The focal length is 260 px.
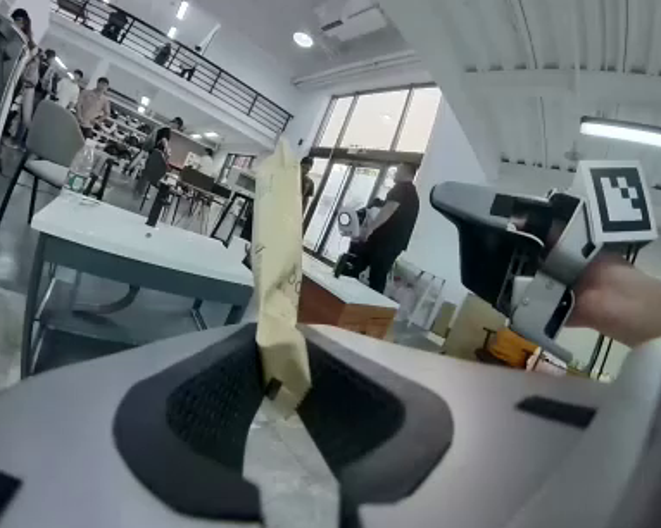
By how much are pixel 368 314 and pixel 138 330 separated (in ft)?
3.71

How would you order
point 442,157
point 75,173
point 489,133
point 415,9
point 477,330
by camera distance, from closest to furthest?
point 75,173 → point 415,9 → point 489,133 → point 477,330 → point 442,157

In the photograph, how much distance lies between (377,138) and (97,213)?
5651mm

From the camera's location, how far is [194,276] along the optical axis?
0.71 m

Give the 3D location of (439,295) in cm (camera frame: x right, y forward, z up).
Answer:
(151.2, 369.3, -47.3)

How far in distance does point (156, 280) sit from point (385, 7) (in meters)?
2.09

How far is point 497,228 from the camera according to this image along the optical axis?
20.5 centimetres

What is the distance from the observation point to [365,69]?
500.8cm

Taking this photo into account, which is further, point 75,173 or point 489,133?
point 489,133

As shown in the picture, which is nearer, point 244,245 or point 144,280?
point 144,280

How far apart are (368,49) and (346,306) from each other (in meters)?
6.29

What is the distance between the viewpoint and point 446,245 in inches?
150.92

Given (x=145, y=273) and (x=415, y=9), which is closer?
(x=145, y=273)

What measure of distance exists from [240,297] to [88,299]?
0.58m

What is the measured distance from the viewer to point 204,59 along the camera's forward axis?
4479 millimetres

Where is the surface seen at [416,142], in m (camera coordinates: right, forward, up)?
(1.778, 4.738, 2.299)

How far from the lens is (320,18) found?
4188 millimetres

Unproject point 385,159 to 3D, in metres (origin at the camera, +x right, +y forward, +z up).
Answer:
(1.192, 5.078, 2.086)

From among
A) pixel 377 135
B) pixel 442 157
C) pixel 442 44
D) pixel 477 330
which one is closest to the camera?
pixel 442 44

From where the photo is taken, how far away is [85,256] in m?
0.48

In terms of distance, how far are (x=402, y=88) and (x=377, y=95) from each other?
0.69 m

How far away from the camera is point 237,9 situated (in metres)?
3.93

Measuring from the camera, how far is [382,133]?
525.8 cm
